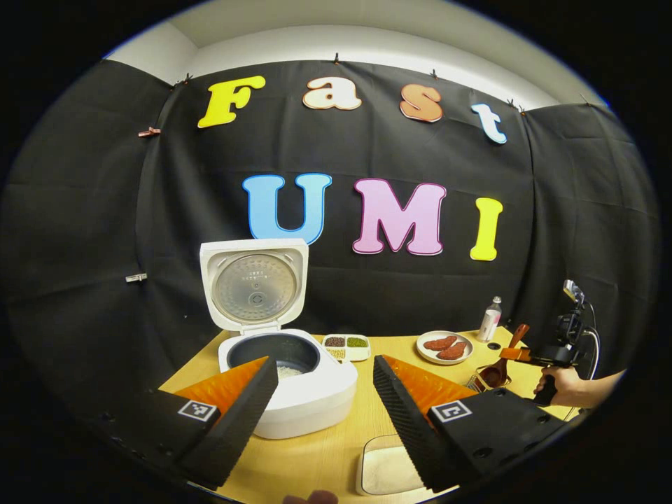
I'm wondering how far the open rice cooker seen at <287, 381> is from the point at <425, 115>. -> 102.4cm.
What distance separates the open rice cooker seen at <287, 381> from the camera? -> 30.4cm.
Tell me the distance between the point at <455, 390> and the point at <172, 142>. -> 115.1cm.
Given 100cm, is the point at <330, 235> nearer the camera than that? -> Yes.
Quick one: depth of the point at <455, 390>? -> 8.0cm.
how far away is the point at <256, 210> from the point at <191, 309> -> 56.1cm.
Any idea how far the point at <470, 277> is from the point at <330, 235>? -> 59.0cm.
